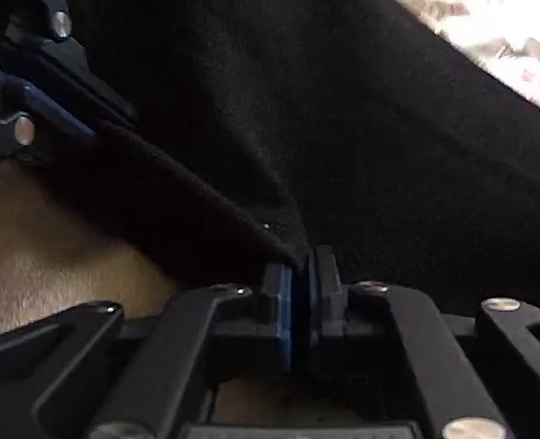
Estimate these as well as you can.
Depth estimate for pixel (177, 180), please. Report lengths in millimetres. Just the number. 150
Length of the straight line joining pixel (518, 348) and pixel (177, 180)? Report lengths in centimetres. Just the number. 9.9
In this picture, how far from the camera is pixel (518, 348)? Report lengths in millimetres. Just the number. 74
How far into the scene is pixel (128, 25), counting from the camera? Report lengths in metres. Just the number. 0.181
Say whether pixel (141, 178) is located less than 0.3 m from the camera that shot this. Yep.
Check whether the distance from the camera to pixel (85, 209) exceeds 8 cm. Yep.
